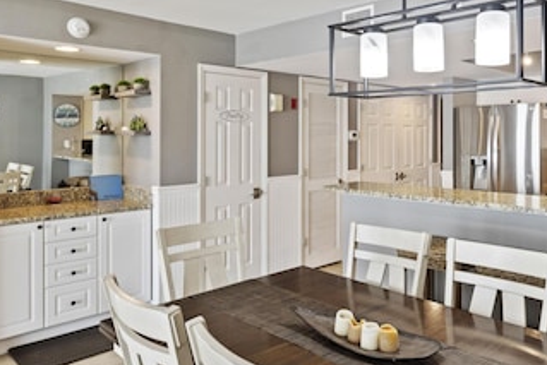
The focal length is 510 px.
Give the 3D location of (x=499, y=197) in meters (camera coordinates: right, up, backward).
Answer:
(1.41, -0.10, -2.99)

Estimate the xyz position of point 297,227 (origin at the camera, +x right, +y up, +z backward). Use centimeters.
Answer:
(27, -44, -526)

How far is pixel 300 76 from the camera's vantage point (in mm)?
5139

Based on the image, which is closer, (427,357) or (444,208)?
(427,357)

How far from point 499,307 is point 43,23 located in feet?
11.5

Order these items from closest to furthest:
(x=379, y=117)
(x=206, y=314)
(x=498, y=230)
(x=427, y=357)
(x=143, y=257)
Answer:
(x=427, y=357) → (x=206, y=314) → (x=498, y=230) → (x=143, y=257) → (x=379, y=117)

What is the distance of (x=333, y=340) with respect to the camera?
1745 mm

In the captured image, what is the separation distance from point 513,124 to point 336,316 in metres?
3.76

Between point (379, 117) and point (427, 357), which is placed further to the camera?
point (379, 117)

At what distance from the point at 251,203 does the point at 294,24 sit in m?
1.72

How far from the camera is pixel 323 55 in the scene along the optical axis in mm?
3944

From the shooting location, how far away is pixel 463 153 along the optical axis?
5.28 metres

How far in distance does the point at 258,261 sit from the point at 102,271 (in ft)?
4.63

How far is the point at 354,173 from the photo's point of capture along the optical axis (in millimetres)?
5646

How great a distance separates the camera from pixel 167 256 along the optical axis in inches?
105

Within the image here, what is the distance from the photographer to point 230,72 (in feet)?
15.2

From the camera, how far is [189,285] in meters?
2.83

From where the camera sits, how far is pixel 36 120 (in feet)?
16.8

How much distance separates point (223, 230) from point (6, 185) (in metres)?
2.63

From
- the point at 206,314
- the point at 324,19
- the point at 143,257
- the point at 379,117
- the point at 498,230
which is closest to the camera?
the point at 206,314

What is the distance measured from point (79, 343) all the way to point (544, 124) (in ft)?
14.4

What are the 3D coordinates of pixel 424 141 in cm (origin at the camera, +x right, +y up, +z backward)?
(198, 54, -641)

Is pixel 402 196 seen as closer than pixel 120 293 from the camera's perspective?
No
